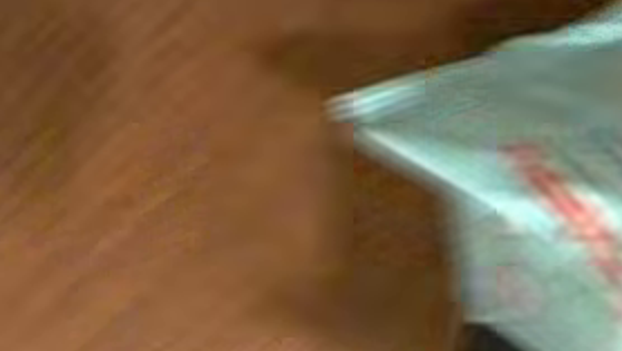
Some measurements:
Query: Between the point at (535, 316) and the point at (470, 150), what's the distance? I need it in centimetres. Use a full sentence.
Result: The vector from the point at (535, 316) to the point at (470, 150) has a length of 4.5 centimeters.
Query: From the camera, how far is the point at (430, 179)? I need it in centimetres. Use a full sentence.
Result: The image puts the point at (430, 179) at a depth of 19.9 centimeters.
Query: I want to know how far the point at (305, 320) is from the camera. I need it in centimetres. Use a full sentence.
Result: Relative to the camera, the point at (305, 320) sits at a depth of 20.3 centimeters.
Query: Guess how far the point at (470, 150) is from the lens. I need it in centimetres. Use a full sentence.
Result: The image puts the point at (470, 150) at a depth of 19.3 centimeters.
